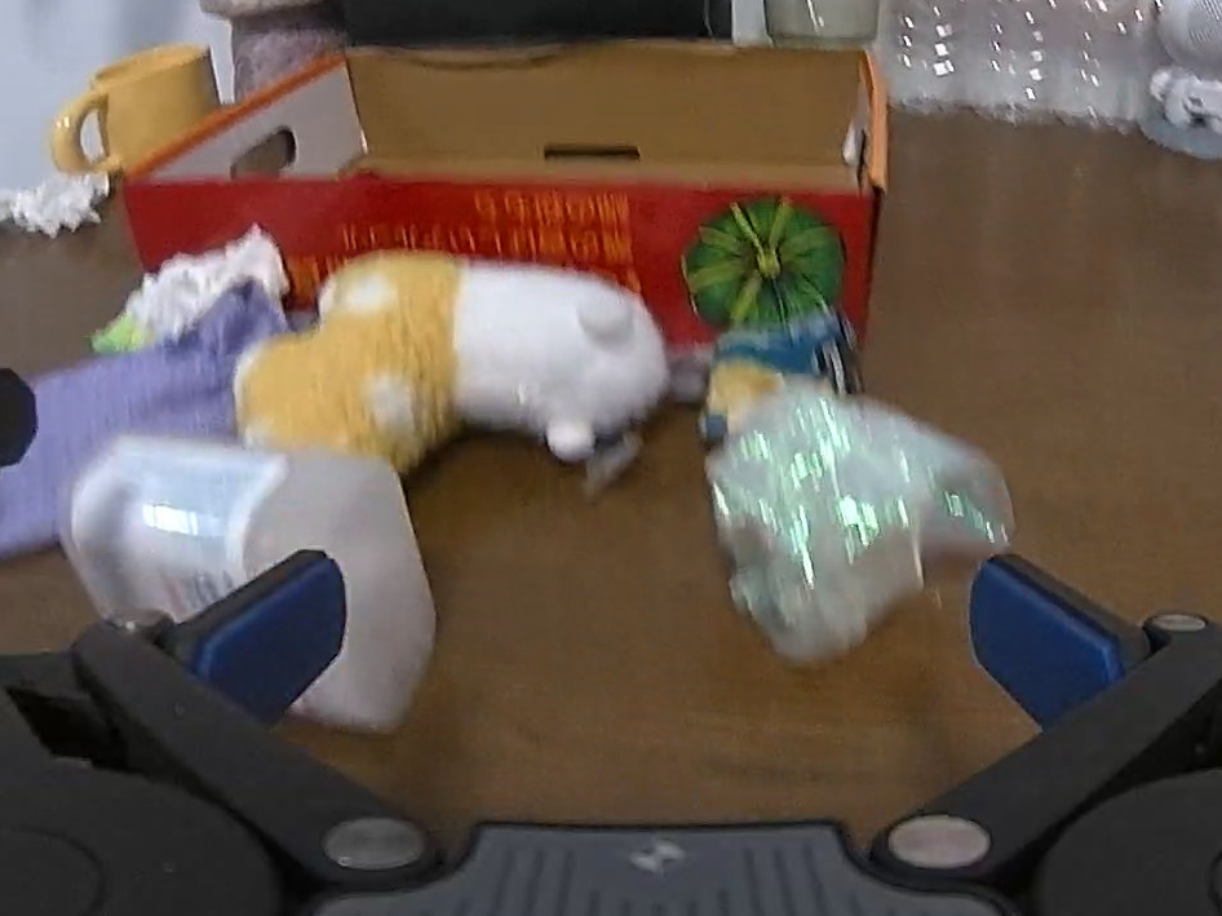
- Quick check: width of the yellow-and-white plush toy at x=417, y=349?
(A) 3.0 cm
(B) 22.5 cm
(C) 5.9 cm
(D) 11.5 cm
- C
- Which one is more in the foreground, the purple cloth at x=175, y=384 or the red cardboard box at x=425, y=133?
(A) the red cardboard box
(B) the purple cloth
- B
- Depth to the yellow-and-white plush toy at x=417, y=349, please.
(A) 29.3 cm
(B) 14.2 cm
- A
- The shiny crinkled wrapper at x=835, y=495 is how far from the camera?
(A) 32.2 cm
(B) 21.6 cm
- B
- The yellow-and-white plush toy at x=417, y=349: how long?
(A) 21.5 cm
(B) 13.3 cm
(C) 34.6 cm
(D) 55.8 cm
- B
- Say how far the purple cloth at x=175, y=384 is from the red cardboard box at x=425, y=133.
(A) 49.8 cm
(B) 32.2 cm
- B
